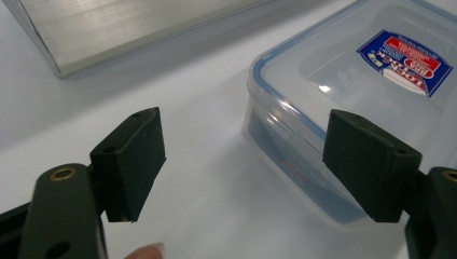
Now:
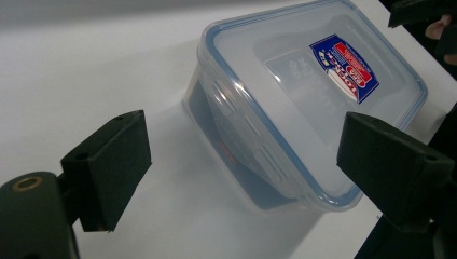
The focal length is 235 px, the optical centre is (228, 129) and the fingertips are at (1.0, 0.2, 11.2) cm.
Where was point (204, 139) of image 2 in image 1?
[268, 162]
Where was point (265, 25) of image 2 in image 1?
[306, 43]
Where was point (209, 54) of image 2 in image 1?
[259, 87]
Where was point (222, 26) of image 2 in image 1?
[266, 57]
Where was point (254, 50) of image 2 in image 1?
[300, 71]
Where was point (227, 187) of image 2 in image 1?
[301, 205]
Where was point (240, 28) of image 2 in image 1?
[283, 54]
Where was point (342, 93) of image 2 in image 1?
[405, 90]
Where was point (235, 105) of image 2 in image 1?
[292, 128]
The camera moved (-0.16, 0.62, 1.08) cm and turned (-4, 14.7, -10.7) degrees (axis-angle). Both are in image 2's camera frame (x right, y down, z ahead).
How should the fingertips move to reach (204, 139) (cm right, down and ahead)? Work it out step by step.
Same point in image 1: (268, 162)
Lens distortion: small
Without the rotation = (268, 162) rotated by (4, -14.7, 10.7) degrees = (202, 146)
Disparity in y = 146 − 139 = 7 px, too small to triangulate
Depth by eye ≈ 17.6 cm
Right of the camera = (x − centre x) × depth ÷ focal length = (204 − 228) × 17.6 ÷ 235 = -1.8 cm
Down from the camera = (y − centre y) × depth ÷ focal length = (139 − 129) × 17.6 ÷ 235 = 0.7 cm
From the fingertips = (right, down, depth) − fingertips = (-1.8, 0.7, 17.6) − (1.0, 0.2, 11.2) = (-2.8, 0.5, 6.4) cm
Between the fingers? no
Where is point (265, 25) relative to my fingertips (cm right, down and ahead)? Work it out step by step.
Same point in image 1: (306, 43)
Lens distortion: small
Without the rotation = (306, 43) rotated by (4, -14.7, 10.7) degrees = (260, 40)
Disparity in y = 40 − 25 = 15 px
Pixels from centre = 40 − 129 = -89 px
Depth = (focal length × move down − pixels from centre × move ahead) ÷ disparity = (235 × 0.62 − (-89) × 1.08) ÷ 15 = (145.7 − (-96.12)) ÷ 15 = 241.82 ÷ 15 = 16.1 cm
Right of the camera = (x − centre x) × depth ÷ focal length = (265 − 228) × 16.1 ÷ 235 = 2.5 cm
Down from the camera = (y − centre y) × depth ÷ focal length = (25 − 129) × 16.1 ÷ 235 = -7.1 cm
From the fingertips = (right, down, depth) − fingertips = (2.5, -7.1, 16.1) − (1.0, 0.2, 11.2) = (1.5, -7.3, 4.9) cm
Between the fingers? no
